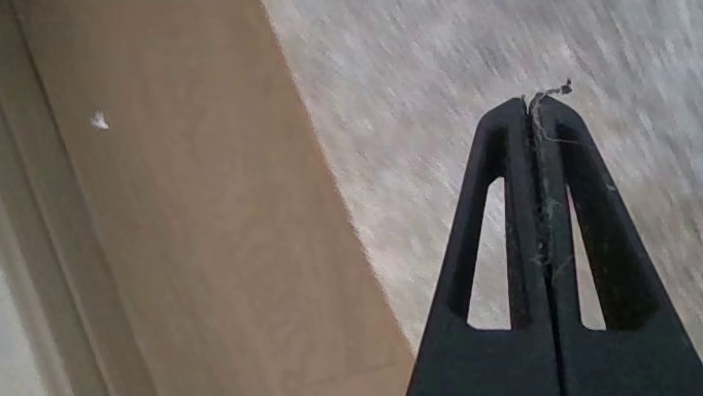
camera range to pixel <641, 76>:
5.7 inches.
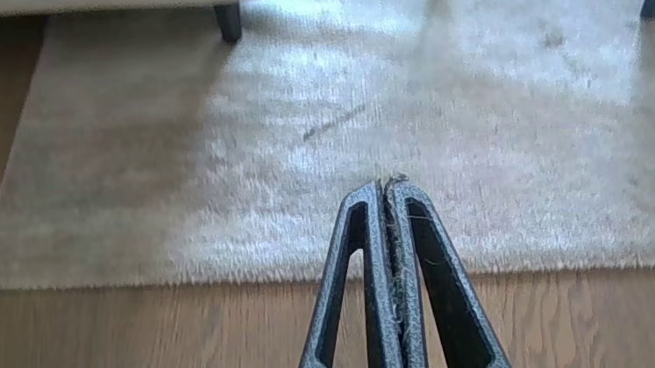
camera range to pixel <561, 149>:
33.1 inches.
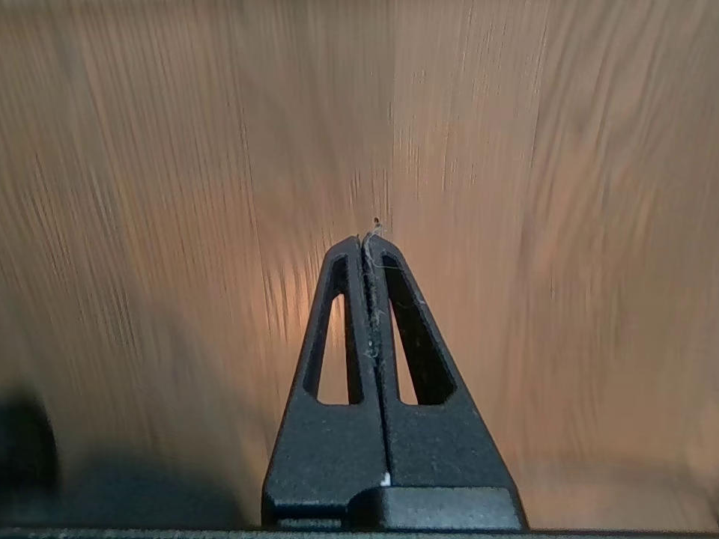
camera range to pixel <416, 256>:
18.1 inches.
